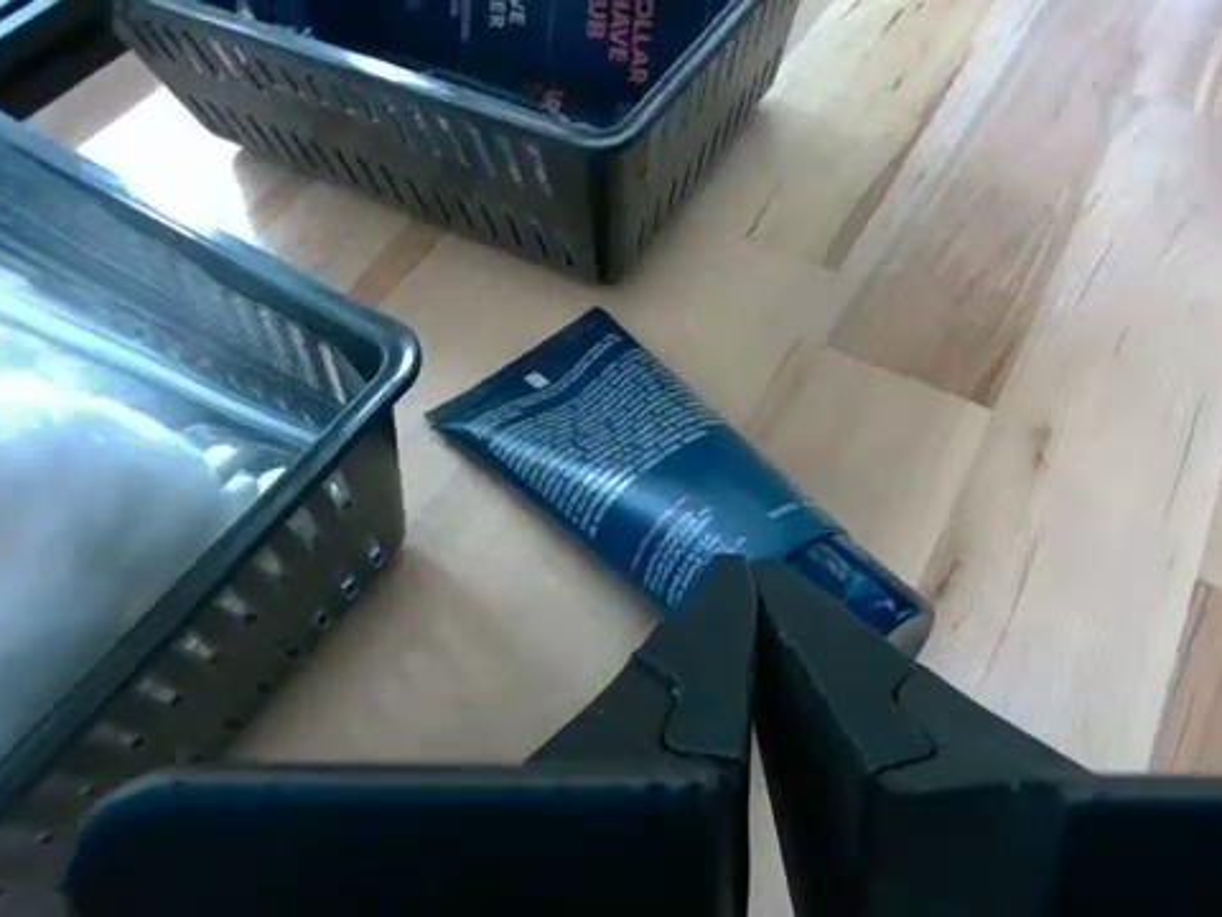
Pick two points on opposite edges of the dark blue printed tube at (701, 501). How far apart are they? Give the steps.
True size: about 3.2 cm
Edge pixels: (629, 581), (751, 447)
Size in the image = sqrt((751 - 629)^2 + (581 - 447)^2) = 181 px
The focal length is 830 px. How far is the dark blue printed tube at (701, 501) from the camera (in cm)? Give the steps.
Distance = focal length * true size / size in the image = 830 * 3.2 / 181 = 14.7 cm
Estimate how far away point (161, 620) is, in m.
0.10
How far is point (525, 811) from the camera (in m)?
0.03
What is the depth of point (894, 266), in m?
0.19
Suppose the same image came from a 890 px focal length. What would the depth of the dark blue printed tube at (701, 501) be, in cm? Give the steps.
Distance = focal length * true size / size in the image = 890 * 3.2 / 181 = 15.7 cm
